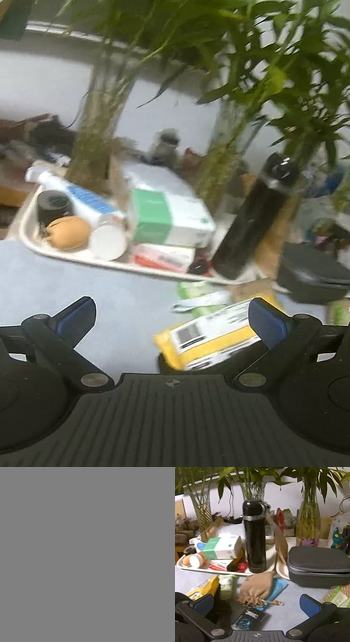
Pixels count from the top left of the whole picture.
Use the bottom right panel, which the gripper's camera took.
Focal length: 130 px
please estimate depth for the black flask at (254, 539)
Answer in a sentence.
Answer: Relative to the camera, the black flask at (254, 539) sits at a depth of 39.4 centimetres.
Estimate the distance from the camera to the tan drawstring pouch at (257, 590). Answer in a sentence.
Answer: The tan drawstring pouch at (257, 590) sits 35.2 centimetres from the camera.
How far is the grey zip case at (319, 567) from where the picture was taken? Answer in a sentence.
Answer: The picture puts the grey zip case at (319, 567) at a depth of 33.2 centimetres.
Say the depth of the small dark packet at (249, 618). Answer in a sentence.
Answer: The estimated depth of the small dark packet at (249, 618) from the camera is 27.8 centimetres.
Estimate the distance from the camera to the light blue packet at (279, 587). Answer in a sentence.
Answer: From where the picture was taken, the light blue packet at (279, 587) is about 38.0 centimetres away.
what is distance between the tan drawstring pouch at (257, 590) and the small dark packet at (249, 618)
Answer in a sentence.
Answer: From the tan drawstring pouch at (257, 590) to the small dark packet at (249, 618) it is 9.0 centimetres.
